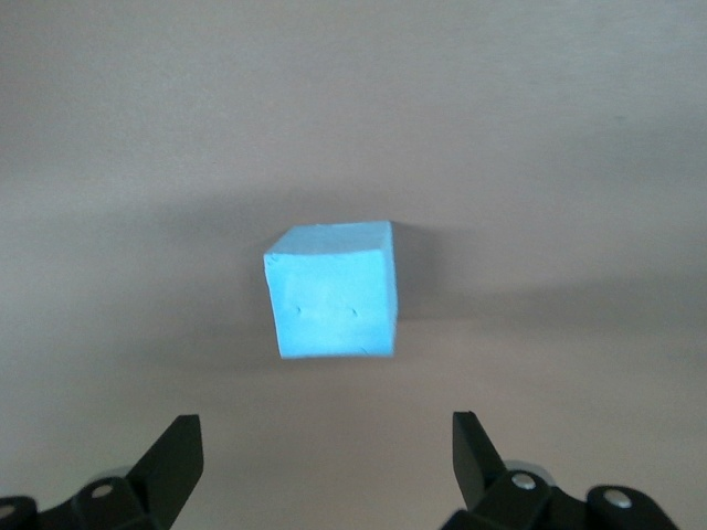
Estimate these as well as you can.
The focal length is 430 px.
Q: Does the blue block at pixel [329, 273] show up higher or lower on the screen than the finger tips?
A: higher
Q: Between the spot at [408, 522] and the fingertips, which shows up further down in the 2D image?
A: the spot at [408, 522]
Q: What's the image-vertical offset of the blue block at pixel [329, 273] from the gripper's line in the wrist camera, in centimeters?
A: 5.5 up
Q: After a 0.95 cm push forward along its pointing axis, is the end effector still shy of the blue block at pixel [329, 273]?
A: yes
